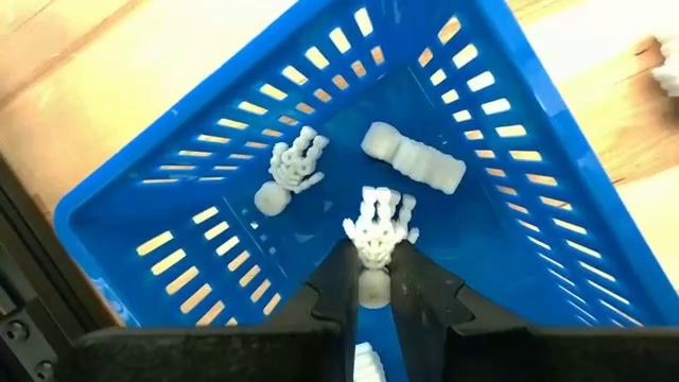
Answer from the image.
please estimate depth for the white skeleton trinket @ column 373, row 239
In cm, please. Approximately 10.2 centimeters
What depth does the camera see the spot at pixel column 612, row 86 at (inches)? Approximately 4.4 inches
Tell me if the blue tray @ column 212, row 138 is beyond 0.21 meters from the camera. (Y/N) N
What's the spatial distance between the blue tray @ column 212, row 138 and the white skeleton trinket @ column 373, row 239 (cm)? Approximately 5.3 centimeters
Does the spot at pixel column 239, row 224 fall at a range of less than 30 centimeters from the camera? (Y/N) Y
